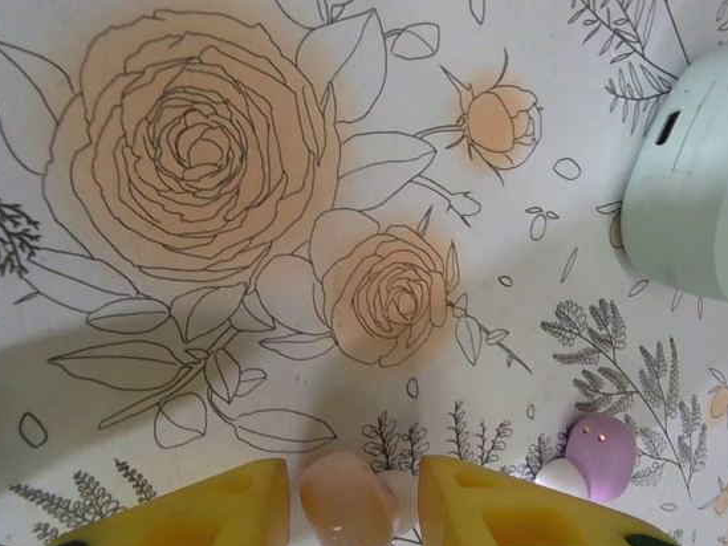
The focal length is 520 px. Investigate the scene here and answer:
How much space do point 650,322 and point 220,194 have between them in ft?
0.394

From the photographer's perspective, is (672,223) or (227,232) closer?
(227,232)

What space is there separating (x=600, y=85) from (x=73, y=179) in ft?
0.337

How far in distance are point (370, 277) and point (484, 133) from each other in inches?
1.39

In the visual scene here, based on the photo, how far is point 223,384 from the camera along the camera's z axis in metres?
0.084

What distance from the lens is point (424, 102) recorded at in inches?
3.59

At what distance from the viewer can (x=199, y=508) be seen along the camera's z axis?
71mm

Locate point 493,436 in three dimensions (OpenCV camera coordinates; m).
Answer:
(0.030, 0.038, 0.120)

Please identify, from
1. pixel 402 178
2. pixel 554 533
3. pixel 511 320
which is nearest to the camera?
pixel 554 533

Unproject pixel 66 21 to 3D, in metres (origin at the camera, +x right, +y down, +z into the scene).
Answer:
(-0.037, -0.031, 0.063)

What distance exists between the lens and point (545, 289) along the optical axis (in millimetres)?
117

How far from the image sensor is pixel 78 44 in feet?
0.211

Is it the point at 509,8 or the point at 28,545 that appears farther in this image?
the point at 509,8

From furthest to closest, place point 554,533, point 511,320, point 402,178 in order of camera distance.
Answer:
point 511,320, point 402,178, point 554,533

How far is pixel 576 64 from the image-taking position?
0.107 m

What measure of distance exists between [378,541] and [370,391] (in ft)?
0.087

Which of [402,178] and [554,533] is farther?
[402,178]

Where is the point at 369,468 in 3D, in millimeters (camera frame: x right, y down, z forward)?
(1, 36, 95)

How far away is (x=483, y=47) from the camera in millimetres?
94

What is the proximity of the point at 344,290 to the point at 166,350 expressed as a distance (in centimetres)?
3.1

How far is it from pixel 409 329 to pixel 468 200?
1.07 inches

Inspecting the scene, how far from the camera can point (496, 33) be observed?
0.313 ft

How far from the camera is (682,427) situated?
6.43 inches
